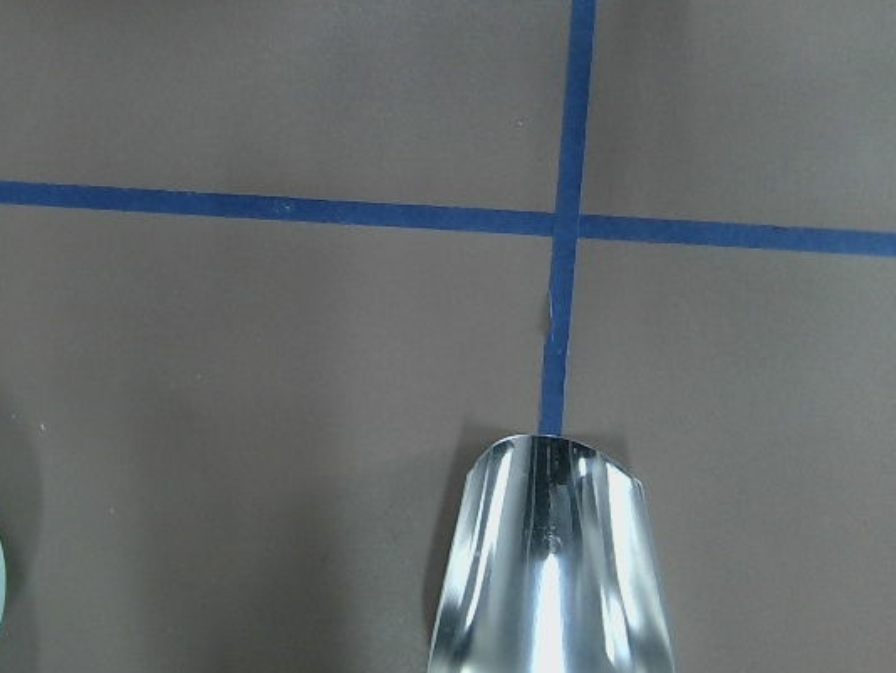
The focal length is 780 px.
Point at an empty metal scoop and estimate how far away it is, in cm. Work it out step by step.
Location: (552, 615)
Edge pixels: (442, 590), (660, 590)
Span in pixels = 660 − 442 = 218 px
Actual span ≈ 8.8 cm
Depth = focal length × actual span ÷ span in pixels = 780 × 8.8 ÷ 218 = 31.5 cm
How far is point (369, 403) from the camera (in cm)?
33.5
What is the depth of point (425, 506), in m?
0.335
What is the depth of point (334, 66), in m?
0.331
